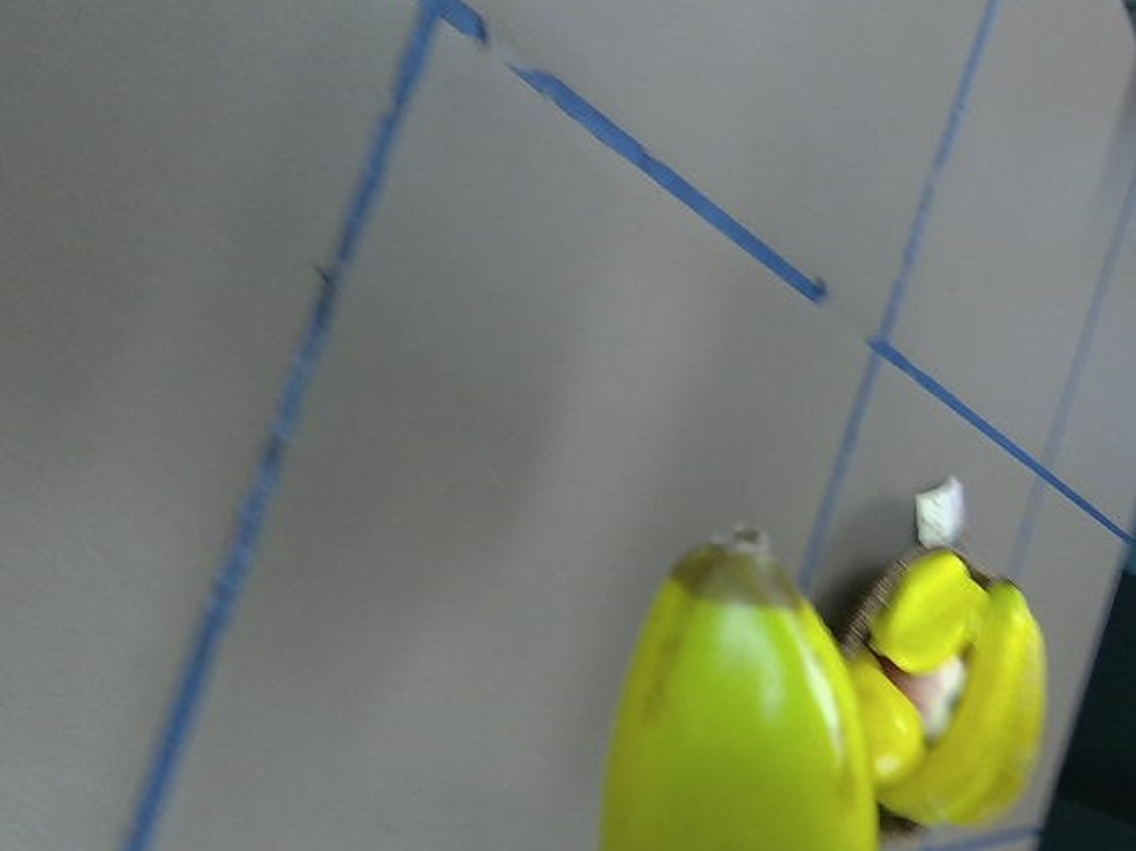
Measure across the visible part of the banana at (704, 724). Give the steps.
Actual size ≈ 4.2 cm
Endpoints: (616, 724), (858, 724)
Size in pixels = 858 − 616 = 242 px
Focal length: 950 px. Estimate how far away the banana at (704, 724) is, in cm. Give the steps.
Distance = focal length × actual size / size in pixels = 950 × 4.2 / 242 = 16.5 cm
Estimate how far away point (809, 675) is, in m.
0.16
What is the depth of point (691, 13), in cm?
44.4
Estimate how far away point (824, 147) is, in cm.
54.8
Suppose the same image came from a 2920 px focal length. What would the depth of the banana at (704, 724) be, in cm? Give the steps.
Distance = focal length × actual size / size in pixels = 2920 × 4.2 / 242 = 50.7 cm
